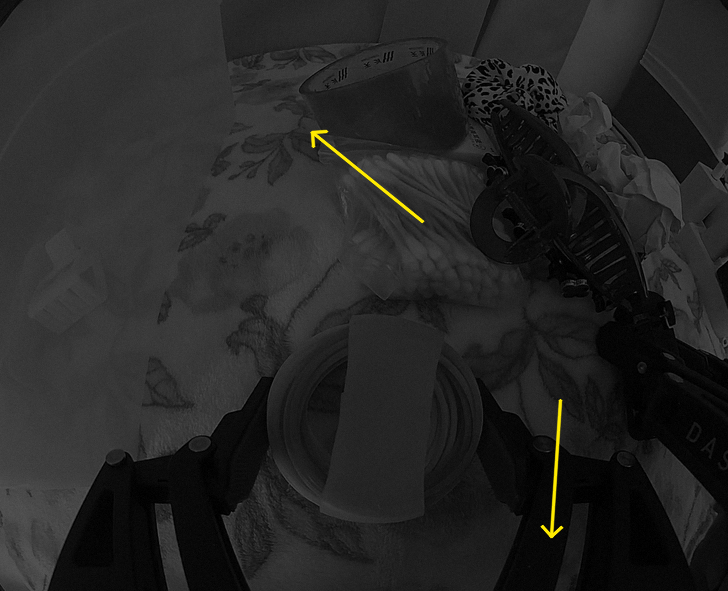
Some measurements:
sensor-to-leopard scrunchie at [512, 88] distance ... 13.8 cm
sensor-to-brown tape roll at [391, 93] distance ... 11.6 cm
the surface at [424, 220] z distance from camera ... 12.2 cm
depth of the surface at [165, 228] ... 13.2 cm
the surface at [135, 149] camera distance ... 9.2 cm
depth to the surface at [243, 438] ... 7.7 cm
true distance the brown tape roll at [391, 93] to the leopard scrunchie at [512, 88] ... 8.5 cm
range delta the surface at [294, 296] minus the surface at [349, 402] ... 4.5 cm
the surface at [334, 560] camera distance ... 8.1 cm
